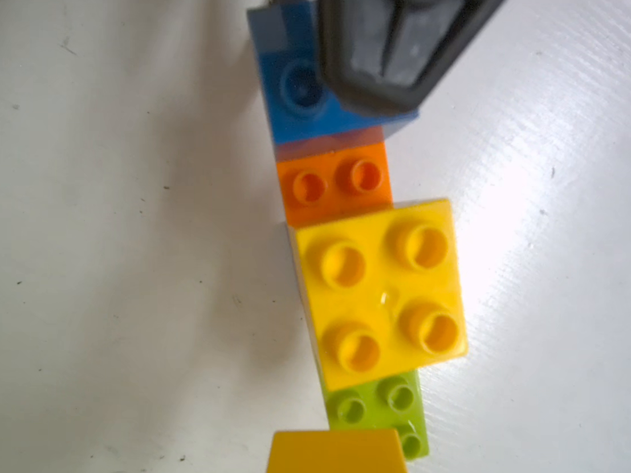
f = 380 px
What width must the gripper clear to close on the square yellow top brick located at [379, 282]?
3.8 cm
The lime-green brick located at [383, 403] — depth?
11.3 cm
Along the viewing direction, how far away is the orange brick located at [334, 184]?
10.8 cm
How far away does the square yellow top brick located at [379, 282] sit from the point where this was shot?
9.5 cm
